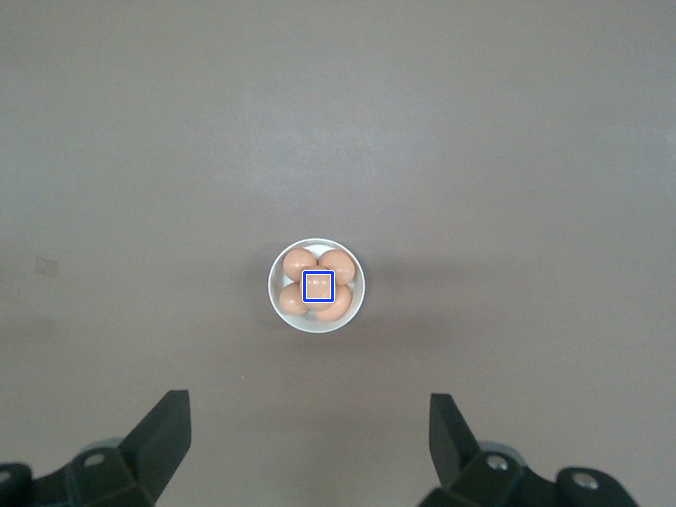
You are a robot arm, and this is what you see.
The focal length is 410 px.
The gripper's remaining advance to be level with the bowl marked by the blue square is 32.0 cm.
